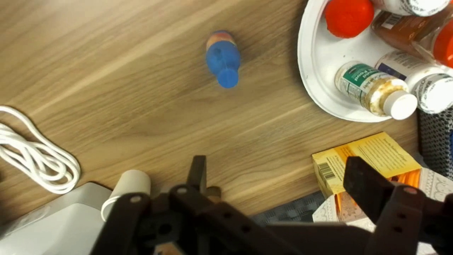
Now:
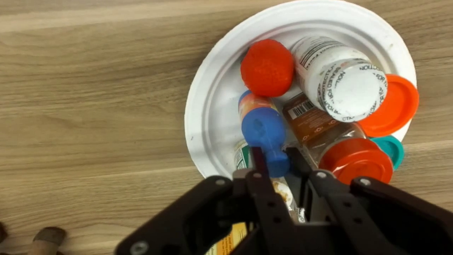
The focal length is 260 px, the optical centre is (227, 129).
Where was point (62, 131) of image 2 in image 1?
[205, 107]
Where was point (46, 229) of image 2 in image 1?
[208, 188]
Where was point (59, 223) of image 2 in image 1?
[214, 182]
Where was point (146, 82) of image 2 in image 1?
[259, 46]
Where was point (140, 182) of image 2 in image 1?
[267, 130]
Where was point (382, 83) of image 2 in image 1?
out of view
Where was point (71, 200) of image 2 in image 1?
[220, 161]
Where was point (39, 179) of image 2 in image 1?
[195, 151]
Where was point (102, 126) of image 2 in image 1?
[232, 94]
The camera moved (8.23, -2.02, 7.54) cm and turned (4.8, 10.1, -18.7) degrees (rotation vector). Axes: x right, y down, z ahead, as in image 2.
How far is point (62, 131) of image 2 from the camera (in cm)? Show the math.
Match in image 1: (205, 107)
Lens distortion: small
Corrected for the turn = (205, 107) rotated by (-4.8, -10.1, 18.7) degrees = (164, 115)
Shift in x = 164 - 62 = 102 px
Pixels from centre = 164 - 227 = -63 px
Depth = (focal length · move right - pixels from centre · move ahead) / shift = (260 · 8.23 - (-63) · 7.54) / 102 = (2139.8 - (-475.02)) / 102 = 2614.82 / 102 = 25.6 cm
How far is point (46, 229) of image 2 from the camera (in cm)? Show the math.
Match in image 1: (208, 188)
Lens distortion: small
Corrected for the turn = (208, 188) rotated by (-4.8, -10.1, 18.7) degrees = (138, 196)
Shift in x = 138 - 46 = 92 px
Pixels from centre = 138 - 227 = -89 px
Depth = (focal length · move right - pixels from centre · move ahead) / shift = (260 · 8.23 - (-89) · 7.54) / 92 = (2139.8 - (-671.06)) / 92 = 2810.86 / 92 = 30.6 cm
